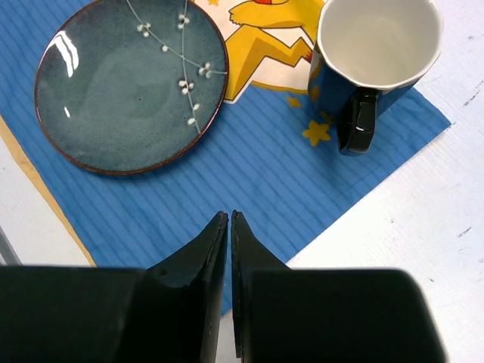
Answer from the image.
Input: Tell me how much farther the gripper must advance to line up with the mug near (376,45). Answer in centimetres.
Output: Around 13.0 cm forward.
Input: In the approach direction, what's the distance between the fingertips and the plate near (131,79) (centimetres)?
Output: It's 21.8 cm.
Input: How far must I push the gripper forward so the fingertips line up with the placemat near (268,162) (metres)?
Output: 0.129 m ahead.
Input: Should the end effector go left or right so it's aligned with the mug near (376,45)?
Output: Right!
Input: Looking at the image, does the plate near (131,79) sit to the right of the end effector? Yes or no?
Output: no
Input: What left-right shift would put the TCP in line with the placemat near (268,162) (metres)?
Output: About 0.032 m right, I think.
